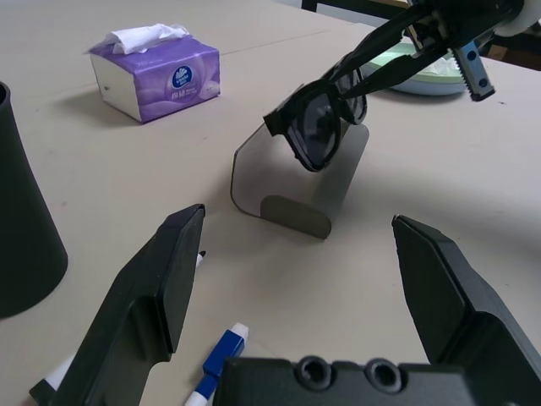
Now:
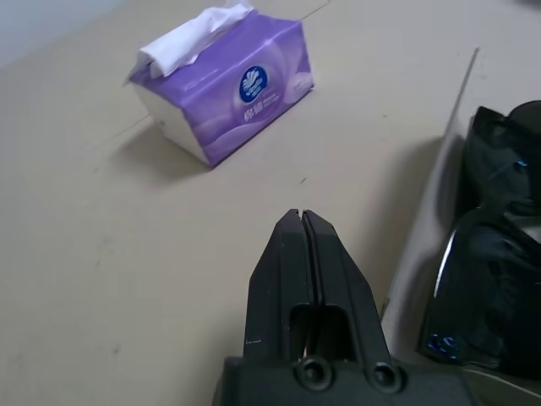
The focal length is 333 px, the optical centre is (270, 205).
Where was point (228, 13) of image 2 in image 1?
[172, 31]
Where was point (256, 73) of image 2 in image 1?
[185, 70]
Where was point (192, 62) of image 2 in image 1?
[143, 52]
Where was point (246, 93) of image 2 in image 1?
[176, 81]
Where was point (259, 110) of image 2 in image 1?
[182, 95]
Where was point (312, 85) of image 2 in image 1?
[219, 92]
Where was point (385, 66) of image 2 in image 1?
[266, 93]
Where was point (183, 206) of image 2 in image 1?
[118, 141]
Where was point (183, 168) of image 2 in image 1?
[119, 121]
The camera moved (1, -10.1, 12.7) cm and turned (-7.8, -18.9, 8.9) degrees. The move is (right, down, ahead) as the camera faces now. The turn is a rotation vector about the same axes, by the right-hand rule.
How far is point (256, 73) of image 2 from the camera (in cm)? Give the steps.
Same point in image 1: (185, 70)
Lens distortion: small
Without the rotation = (185, 70) rotated by (7.8, 18.9, -8.9) degrees = (271, 27)
Shift in y = 27 - 73 = -46 px
Pixels from centre = 27 - 205 = -178 px
Depth = (focal length * move down - pixels from centre * move ahead) / shift = (333 * (-10.1) - (-178) * 12.7) / (-46) = (-3363.3 - (-2260.6)) / (-46) = -1102.7 / (-46) = 24.0 cm
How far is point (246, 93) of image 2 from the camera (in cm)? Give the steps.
Same point in image 1: (176, 81)
Lens distortion: small
Without the rotation = (176, 81) rotated by (7.8, 18.9, -8.9) degrees = (264, 42)
Shift in y = 42 - 93 = -51 px
Pixels from centre = 42 - 205 = -163 px
Depth = (focal length * move down - pixels from centre * move ahead) / shift = (333 * (-10.1) - (-163) * 12.7) / (-51) = (-3363.3 - (-2070.1)) / (-51) = -1293.2 / (-51) = 25.4 cm
